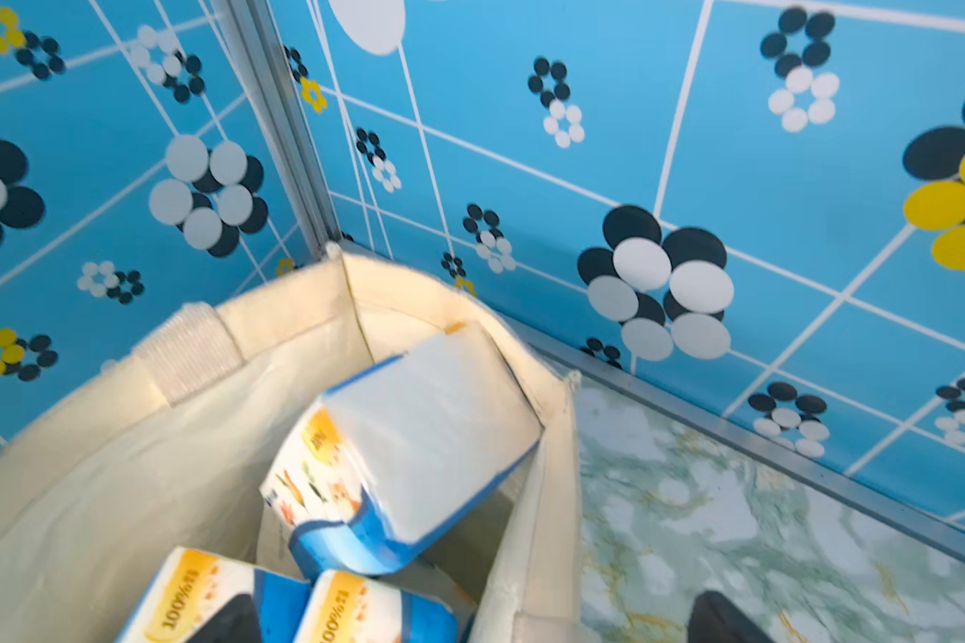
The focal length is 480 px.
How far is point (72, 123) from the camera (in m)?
0.432
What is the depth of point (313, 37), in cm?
49.9
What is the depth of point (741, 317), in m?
0.441
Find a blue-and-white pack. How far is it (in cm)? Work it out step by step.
Pixel: (404, 446)
Opposite edges: (353, 376), (441, 534)
Size in the image = √((441 − 353)² + (534 − 376)²) = 181 px
Actual size ≈ 7.0 cm
Distance = focal length × actual size ÷ size in the image = 480 × 7.0 ÷ 181 = 18.6 cm
